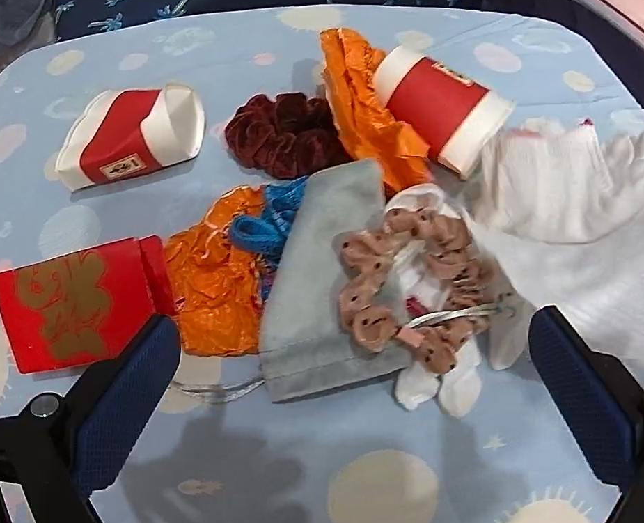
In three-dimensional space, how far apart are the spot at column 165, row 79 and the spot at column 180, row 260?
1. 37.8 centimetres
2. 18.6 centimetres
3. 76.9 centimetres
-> 2
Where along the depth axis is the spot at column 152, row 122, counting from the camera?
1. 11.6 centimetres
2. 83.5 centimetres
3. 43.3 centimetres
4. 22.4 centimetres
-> 4
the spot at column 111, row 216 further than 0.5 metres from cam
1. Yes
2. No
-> 2
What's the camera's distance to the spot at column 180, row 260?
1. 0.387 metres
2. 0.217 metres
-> 2
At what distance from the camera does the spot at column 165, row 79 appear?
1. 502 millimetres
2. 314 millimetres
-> 2
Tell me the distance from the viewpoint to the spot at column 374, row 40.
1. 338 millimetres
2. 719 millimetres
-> 1
